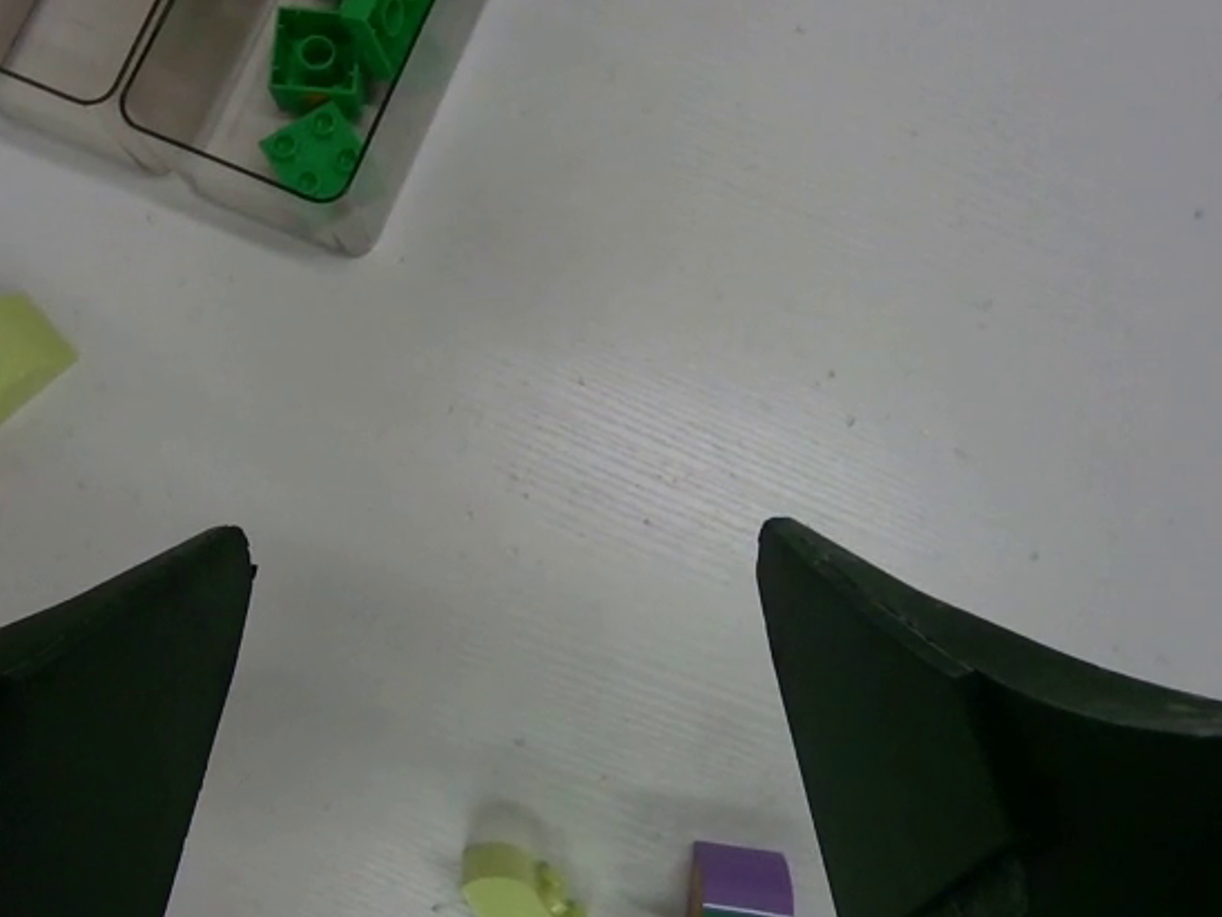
[request] Longest visible extent of the purple brick at 734,880, in cm? Round it.
[reply] 3 cm
